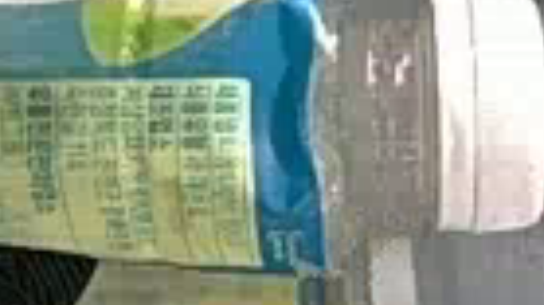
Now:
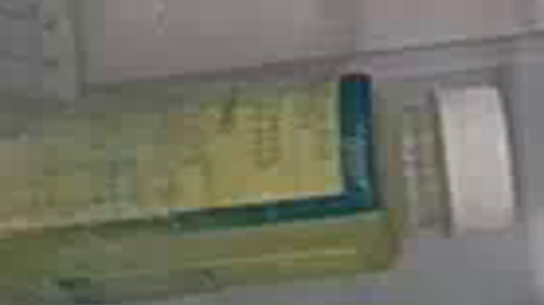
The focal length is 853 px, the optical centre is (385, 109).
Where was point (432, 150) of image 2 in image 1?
[364, 288]
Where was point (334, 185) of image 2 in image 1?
out of view
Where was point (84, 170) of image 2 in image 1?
[128, 299]
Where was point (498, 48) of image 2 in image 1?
hidden
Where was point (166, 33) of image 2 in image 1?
hidden
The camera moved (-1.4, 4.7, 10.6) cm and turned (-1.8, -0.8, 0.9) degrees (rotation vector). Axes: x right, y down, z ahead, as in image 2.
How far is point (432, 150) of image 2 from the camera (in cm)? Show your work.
In image 1: (364, 288)
Lens distortion: small
With the camera's turn undone = (364, 288) rotated by (1.8, 0.8, -0.9) degrees = (379, 260)
Shift in y = 260 - 150 = 110 px
Pixels from centre = 260 - 109 = 151 px
Depth = (focal length · move down - pixels from centre · move ahead) / shift = (853 · 4.7 - 151 · 10.6) / 110 = (4009.1 - 1600.6) / 110 = 2408.5 / 110 = 21.9 cm
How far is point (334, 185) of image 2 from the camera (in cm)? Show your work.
In image 1: out of view, so can't triangulate
Estimated depth ≈ 21.0 cm
